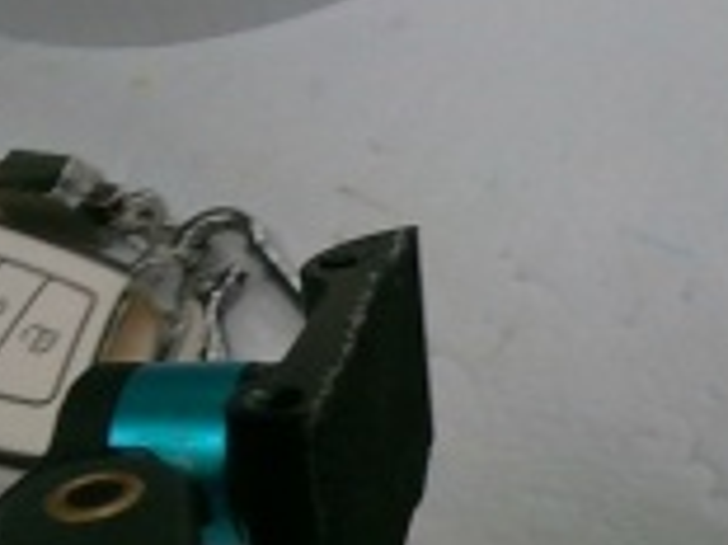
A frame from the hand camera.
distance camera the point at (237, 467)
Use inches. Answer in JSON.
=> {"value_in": 3.1}
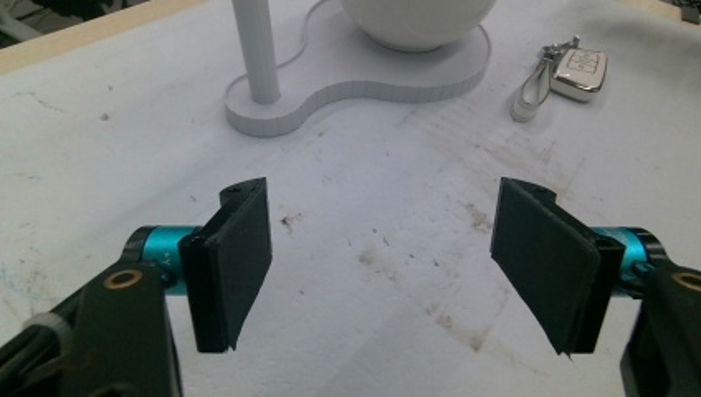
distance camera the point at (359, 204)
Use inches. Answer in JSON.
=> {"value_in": 8.7}
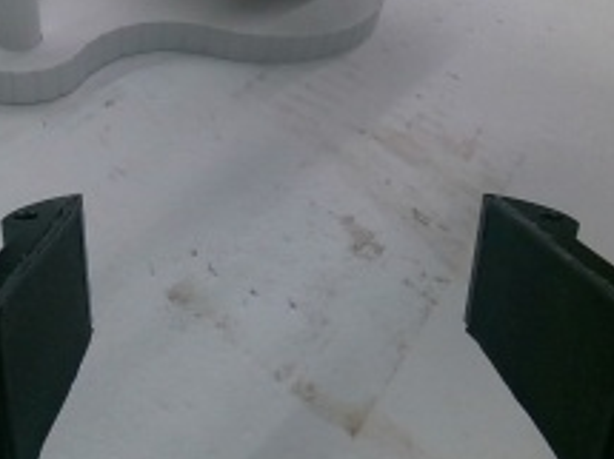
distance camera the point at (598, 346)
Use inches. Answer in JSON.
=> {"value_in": 3.3}
